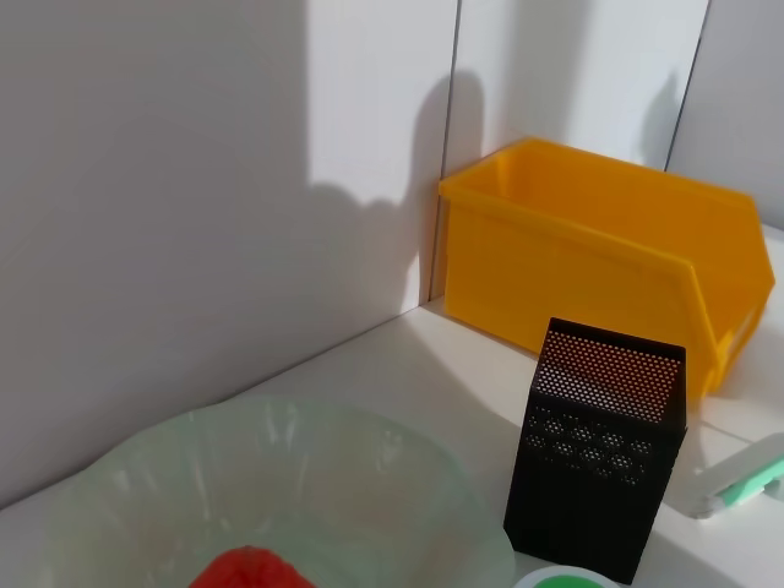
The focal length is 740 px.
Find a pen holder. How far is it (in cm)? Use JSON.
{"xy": [603, 434], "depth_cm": 35.6}
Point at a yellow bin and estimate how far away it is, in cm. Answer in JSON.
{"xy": [567, 233], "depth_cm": 48.9}
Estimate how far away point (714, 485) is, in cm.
46.3
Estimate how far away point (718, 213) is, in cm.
55.8
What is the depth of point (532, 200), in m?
0.634
